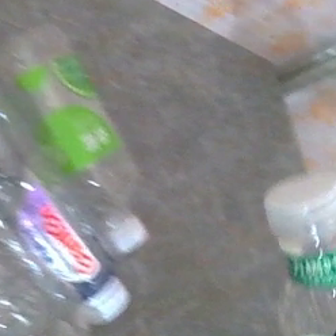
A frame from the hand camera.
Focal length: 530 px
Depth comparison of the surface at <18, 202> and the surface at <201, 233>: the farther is the surface at <201, 233>.
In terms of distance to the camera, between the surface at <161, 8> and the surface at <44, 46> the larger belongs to the surface at <161, 8>.
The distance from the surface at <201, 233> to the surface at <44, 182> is 229 millimetres.
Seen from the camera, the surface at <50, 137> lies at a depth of 336 millimetres.
